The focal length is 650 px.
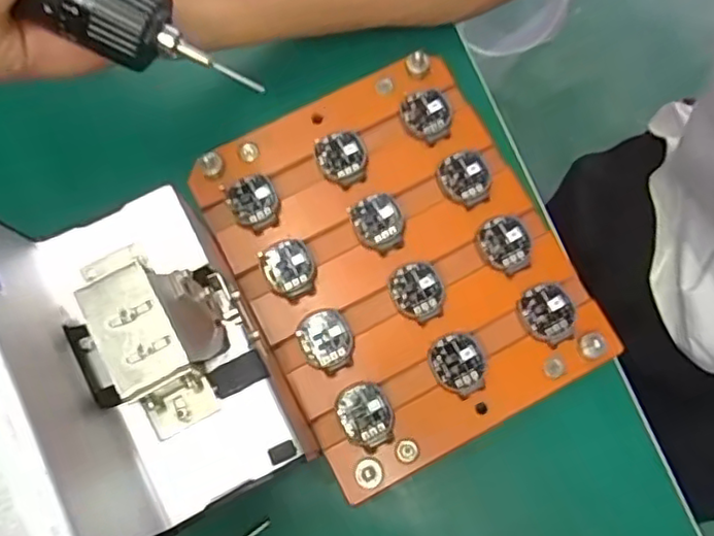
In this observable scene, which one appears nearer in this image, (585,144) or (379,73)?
(379,73)

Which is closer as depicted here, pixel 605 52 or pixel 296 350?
pixel 296 350

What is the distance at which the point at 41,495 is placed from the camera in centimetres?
17.7

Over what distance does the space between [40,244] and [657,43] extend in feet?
3.833

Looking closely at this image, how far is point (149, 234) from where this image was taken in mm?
257

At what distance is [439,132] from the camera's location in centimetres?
33.1

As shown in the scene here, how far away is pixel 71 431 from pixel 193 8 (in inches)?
7.35

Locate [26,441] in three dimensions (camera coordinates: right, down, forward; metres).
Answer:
(-0.089, 0.047, 0.181)

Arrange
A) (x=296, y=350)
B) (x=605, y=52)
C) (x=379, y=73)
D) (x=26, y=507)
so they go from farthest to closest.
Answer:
(x=605, y=52), (x=379, y=73), (x=296, y=350), (x=26, y=507)

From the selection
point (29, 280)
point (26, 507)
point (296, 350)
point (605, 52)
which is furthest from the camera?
point (605, 52)

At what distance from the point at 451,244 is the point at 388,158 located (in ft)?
0.183

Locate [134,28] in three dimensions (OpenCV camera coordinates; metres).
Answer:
(-0.083, -0.089, 0.248)

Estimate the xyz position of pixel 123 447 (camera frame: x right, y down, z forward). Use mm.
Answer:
(-84, 65, 239)

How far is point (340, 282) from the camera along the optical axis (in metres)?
0.317

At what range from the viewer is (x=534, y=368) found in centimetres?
30.3

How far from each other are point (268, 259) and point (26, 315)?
0.108 m

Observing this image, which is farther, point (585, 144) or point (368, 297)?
point (585, 144)

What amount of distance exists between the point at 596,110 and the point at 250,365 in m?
1.106

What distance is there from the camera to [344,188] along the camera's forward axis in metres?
0.329

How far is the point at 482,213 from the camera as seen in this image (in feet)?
1.052

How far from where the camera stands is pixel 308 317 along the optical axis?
313mm

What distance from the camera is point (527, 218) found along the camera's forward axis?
1.056 feet

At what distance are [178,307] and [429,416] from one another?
0.413 ft
